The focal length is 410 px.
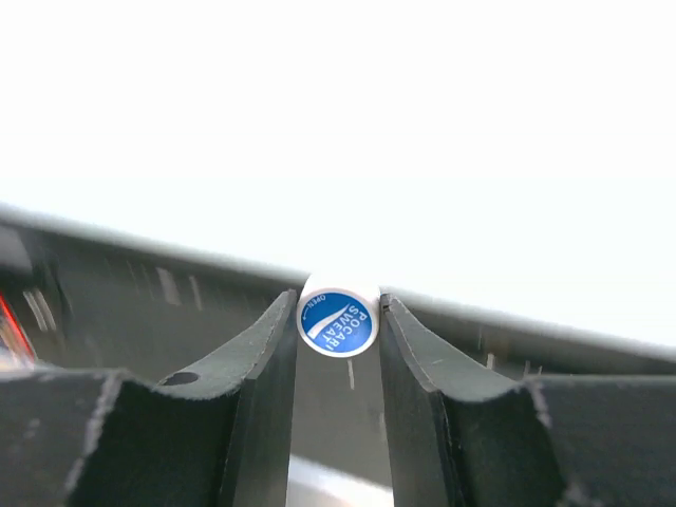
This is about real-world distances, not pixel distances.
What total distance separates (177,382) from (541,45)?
227 millimetres

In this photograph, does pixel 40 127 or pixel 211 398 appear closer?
pixel 211 398

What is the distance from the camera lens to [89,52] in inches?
11.46

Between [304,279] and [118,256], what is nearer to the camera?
[304,279]

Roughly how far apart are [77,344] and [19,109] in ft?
0.654

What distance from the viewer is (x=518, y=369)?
0.821ft

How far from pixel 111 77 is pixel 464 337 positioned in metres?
0.300

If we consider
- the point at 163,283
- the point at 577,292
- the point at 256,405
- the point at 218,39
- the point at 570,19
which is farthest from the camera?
the point at 163,283

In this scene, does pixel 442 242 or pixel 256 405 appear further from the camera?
pixel 442 242

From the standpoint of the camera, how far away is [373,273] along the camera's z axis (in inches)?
10.45

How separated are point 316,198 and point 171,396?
22.9 cm

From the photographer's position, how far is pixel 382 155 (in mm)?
245

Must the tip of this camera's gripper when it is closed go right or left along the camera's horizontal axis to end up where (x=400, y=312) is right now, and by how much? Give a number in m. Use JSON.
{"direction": "right", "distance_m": 0.018}

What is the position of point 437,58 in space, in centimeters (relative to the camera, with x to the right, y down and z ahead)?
(5.2, -10.8, 22.3)

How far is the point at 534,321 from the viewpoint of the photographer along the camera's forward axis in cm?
24.1

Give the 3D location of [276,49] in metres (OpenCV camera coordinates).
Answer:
(-0.040, -0.126, 0.249)

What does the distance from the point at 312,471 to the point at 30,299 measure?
291mm

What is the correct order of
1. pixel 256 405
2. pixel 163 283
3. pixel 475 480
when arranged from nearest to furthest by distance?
pixel 475 480 < pixel 256 405 < pixel 163 283

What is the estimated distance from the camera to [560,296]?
0.766 feet

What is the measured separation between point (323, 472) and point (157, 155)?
26.3cm

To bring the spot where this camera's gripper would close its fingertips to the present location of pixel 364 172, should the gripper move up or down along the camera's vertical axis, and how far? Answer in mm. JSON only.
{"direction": "up", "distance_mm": 67}

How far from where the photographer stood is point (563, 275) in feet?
0.756

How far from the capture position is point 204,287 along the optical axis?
1.003 ft

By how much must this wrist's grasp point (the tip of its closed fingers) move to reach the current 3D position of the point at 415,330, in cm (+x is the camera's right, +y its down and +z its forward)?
(2.0, 0.2, -4.3)

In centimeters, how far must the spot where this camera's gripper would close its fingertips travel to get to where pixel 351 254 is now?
11.9

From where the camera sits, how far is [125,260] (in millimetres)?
325

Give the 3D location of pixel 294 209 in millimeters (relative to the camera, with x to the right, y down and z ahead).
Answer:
(-32, -30, 272)
